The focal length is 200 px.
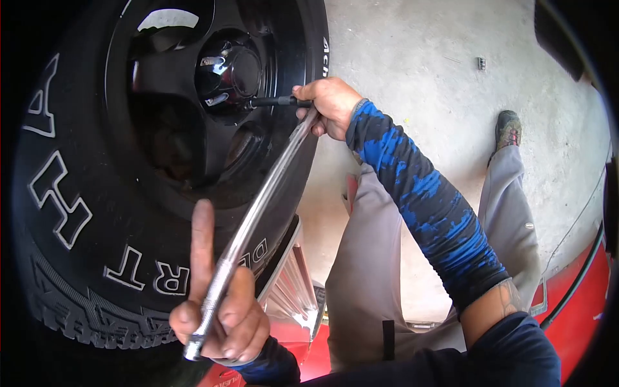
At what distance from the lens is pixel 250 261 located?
0.913 feet

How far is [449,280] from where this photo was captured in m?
0.210

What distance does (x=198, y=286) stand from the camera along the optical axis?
0.146 m

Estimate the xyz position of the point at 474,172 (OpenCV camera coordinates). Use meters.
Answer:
(0.634, -0.136, 0.594)

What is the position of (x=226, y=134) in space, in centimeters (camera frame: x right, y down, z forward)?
(-13.9, -11.2, 27.4)

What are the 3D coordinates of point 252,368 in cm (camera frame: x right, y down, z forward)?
(-8.4, 21.3, 18.6)

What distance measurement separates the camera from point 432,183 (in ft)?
0.673

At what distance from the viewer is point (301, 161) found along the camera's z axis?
441 millimetres

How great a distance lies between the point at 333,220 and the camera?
3.581 ft

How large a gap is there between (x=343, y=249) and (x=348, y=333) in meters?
0.218

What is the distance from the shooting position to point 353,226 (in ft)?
1.807

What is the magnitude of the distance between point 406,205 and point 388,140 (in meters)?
0.085

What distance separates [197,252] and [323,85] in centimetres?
23.2

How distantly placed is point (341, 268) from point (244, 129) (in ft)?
1.299

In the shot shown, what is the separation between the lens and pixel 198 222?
14.6cm

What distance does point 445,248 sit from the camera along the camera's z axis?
211 millimetres
